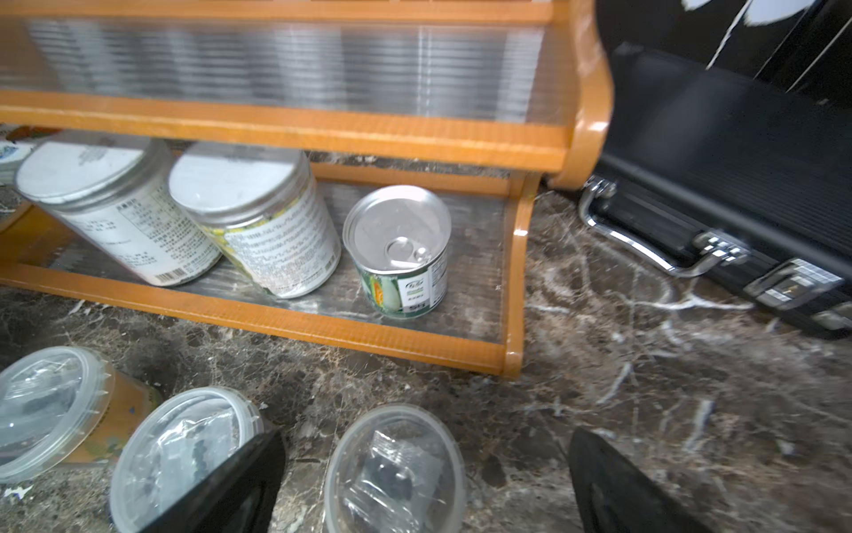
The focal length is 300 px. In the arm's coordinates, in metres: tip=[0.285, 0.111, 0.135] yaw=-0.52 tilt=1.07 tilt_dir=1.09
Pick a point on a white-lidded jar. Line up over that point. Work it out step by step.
White-lidded jar: at (93, 176)
Where the gripper would land: (432, 462)
Error right in the picture: about -0.213 m
Error up in the picture: about 0.140 m
Picture right, in the arm's axes = (cos(yaw), sin(yaw)) = (cos(-0.52), sin(-0.52)) = (0.868, -0.497)
Picture up, in the arm's axes = (-sin(yaw), cos(yaw)) = (0.497, 0.868)
Move = error right * picture right + error up * picture up = -0.213 * (0.868, -0.497) + 0.140 * (0.497, 0.868) = (-0.115, 0.227) m
Target = tip + move = (0.285, 0.111) + (-0.115, 0.227) = (0.170, 0.338) m
Length of the move = sqrt((-0.115)^2 + 0.227^2) = 0.254 m
Lined up to begin with (within 0.02 m)? 0.254 >= 0.02, so no
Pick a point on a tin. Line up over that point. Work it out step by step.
Tin: at (397, 226)
Where the gripper would land: (432, 462)
Error right in the picture: about -0.022 m
Error up in the picture: about 0.130 m
Picture right, in the arm's axes = (cos(yaw), sin(yaw)) = (cos(-0.52), sin(-0.52)) = (0.868, -0.497)
Picture up, in the arm's axes = (-sin(yaw), cos(yaw)) = (0.497, 0.868)
Move = error right * picture right + error up * picture up = -0.022 * (0.868, -0.497) + 0.130 * (0.497, 0.868) = (0.046, 0.124) m
Target = tip + move = (0.285, 0.111) + (0.046, 0.124) = (0.331, 0.235) m
Length of the move = sqrt(0.046^2 + 0.124^2) = 0.132 m
Lined up to begin with (within 0.02 m)? 0.132 >= 0.02, so no
